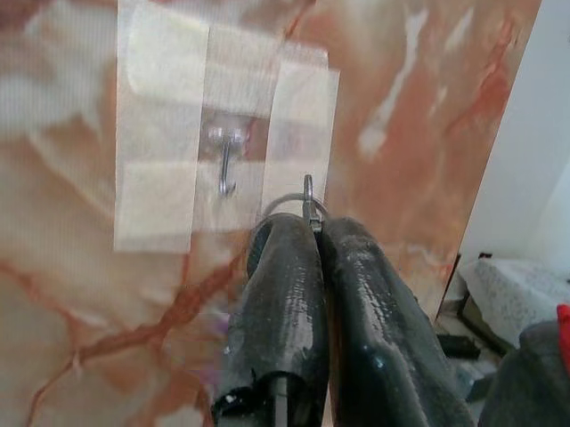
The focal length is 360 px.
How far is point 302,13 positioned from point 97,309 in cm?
16.9

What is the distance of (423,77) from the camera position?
0.198 meters

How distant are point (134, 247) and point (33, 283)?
4.5cm

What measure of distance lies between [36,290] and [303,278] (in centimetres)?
15.0

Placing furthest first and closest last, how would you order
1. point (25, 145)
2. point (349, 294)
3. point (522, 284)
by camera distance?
point (522, 284), point (25, 145), point (349, 294)

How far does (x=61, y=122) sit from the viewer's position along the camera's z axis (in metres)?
0.141

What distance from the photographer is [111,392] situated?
0.620 ft

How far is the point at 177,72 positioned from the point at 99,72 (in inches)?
1.19

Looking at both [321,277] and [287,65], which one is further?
[287,65]

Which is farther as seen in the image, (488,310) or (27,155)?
(488,310)

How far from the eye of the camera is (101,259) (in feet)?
0.537

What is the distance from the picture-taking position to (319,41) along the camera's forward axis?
16.9 centimetres

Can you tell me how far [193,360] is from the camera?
0.200 m

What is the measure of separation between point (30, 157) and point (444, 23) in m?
0.212

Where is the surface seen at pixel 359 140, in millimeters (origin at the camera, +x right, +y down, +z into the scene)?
(41, -37, 194)

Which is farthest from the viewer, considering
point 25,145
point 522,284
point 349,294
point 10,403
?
point 522,284

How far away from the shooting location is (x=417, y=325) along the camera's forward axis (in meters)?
0.059

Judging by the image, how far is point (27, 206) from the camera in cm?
14.7

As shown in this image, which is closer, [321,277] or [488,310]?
[321,277]

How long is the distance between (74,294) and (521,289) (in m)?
1.168

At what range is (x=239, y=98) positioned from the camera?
6.41 inches

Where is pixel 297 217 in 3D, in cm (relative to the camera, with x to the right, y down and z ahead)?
(0.3, 0.2, 9.4)

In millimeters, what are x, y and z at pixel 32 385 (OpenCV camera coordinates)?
(-122, 86, 173)
